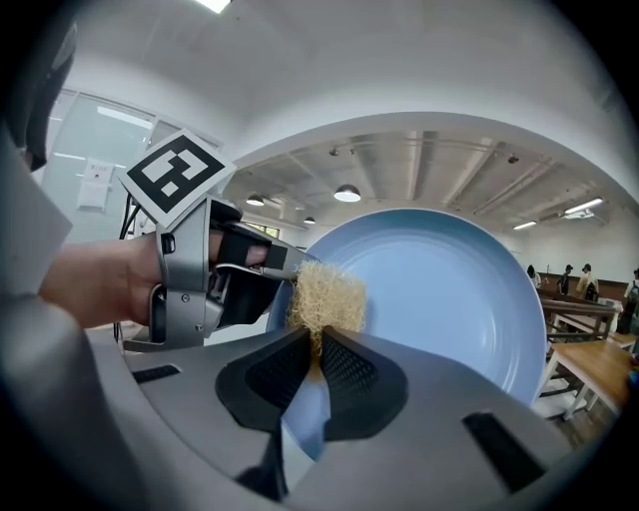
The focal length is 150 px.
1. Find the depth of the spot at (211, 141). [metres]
Around 1.462 m.
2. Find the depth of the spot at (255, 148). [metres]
Around 1.471 m.
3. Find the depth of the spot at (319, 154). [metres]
Around 3.399 m.
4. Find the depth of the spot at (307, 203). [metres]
Around 6.863 m.
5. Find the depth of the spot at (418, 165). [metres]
Around 3.201 m.
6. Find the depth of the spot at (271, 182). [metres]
Around 5.255 m.
